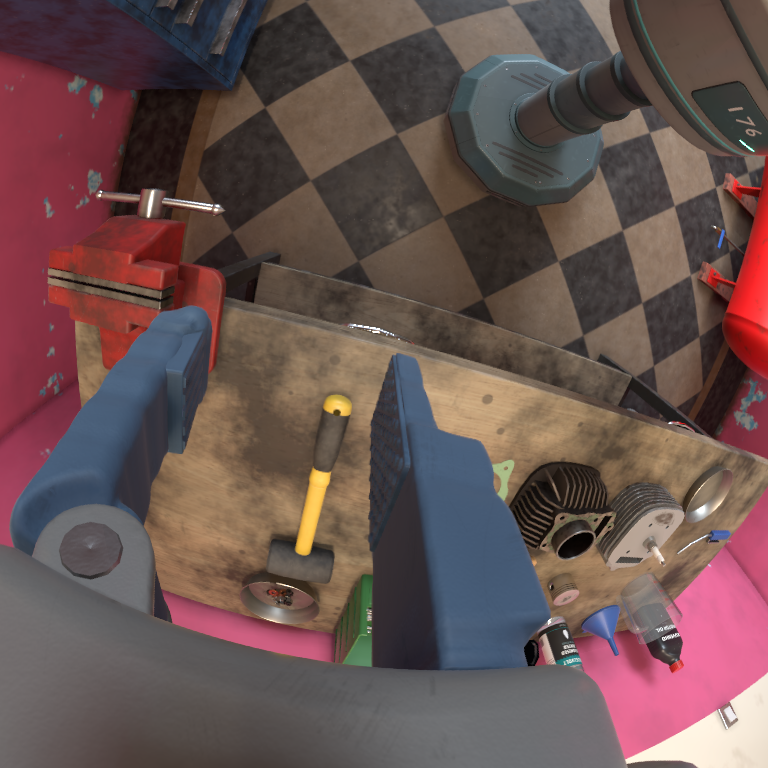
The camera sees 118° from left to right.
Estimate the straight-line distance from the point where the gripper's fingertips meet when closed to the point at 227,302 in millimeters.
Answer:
328

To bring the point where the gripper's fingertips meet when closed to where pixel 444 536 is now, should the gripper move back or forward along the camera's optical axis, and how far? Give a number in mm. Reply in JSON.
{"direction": "back", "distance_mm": 88}

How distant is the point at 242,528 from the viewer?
0.535 metres

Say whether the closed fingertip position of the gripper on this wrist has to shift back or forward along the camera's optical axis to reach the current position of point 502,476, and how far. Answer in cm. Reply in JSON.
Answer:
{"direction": "forward", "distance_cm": 35.4}

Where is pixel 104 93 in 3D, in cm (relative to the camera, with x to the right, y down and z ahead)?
(-92.7, -96.4, 71.9)

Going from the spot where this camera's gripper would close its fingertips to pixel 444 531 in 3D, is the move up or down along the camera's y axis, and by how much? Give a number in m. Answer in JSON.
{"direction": "down", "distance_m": 0.023}

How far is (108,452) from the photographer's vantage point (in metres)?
0.053

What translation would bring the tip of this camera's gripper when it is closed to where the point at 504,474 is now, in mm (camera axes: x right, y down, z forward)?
(171, 125, 353)

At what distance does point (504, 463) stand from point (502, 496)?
0.063 m

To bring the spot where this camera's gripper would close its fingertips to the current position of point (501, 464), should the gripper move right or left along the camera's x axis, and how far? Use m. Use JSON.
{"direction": "right", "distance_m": 0.163}

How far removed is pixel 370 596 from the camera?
0.538 m

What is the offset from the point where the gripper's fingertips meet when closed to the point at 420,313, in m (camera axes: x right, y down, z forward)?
(0.107, -0.205, 0.920)

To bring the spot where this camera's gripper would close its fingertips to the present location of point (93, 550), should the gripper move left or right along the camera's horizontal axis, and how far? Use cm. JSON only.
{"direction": "left", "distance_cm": 3.9}

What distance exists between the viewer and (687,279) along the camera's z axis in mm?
1246

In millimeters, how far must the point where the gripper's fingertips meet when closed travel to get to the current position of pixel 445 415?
322

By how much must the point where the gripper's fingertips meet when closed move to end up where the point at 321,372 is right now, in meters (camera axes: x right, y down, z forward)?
(-0.070, -0.015, 0.282)

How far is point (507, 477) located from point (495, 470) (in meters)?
0.025

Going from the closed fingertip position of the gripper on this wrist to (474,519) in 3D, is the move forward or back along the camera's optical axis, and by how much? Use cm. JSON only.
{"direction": "back", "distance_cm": 8.2}

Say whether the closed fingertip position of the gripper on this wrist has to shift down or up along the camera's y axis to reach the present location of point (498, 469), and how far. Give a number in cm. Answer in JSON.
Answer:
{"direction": "down", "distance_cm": 11.7}
